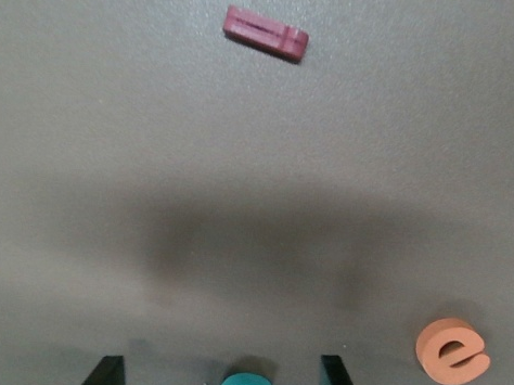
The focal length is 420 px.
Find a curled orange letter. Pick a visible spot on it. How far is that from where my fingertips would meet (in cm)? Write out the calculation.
Where the fingertips would meet: at (222, 371), depth ≈ 16.4 cm
Curled orange letter: at (451, 354), depth ≈ 16.2 cm
Forward = object depth − fingertip depth = 16.2 − 16.4 = -0.2 cm
Right of the fingertips ≈ 8.9 cm
Down from the fingertips ≈ -0.7 cm
Total distance = √(forward² + right² + down²) = √((-0.2)² + 8.9² + (-0.7)²) = 8.9 cm
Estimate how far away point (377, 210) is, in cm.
15.7
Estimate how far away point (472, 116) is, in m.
0.148
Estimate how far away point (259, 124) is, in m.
0.151
